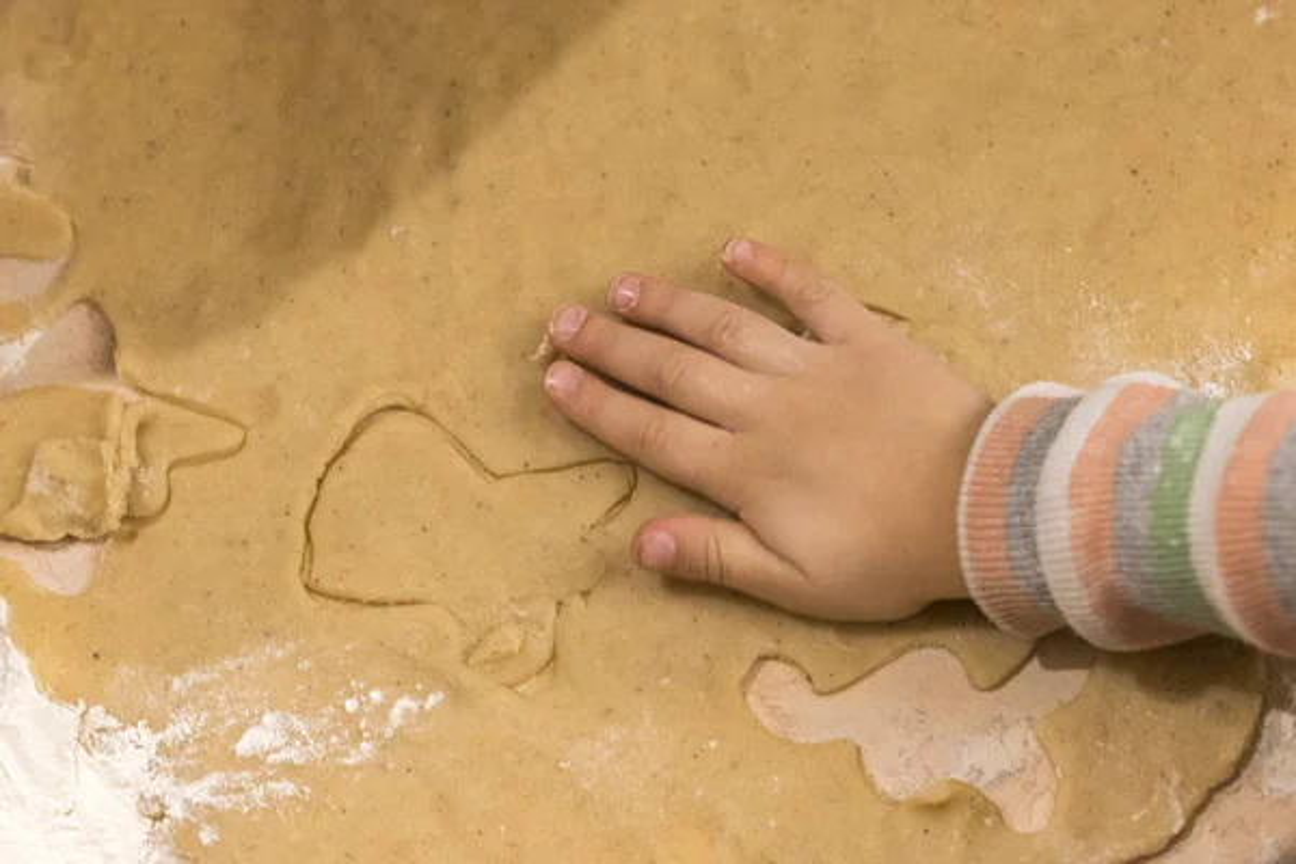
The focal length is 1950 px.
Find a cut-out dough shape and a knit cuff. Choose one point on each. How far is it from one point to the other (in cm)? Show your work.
Cut-out dough shape: at (934, 726), depth ≈ 49.1 cm
Knit cuff: at (1011, 510), depth ≈ 45.6 cm
Difference in the image plane ≈ 5.7 cm
Depth difference = 49.1 − 45.6 = 3.5 cm
Total distance = √(difference in the image plane² + depth difference²) = √(5.7² + 3.5²) = 6.7 cm
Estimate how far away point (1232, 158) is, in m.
0.51
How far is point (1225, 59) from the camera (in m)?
0.52
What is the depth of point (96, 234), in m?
0.55
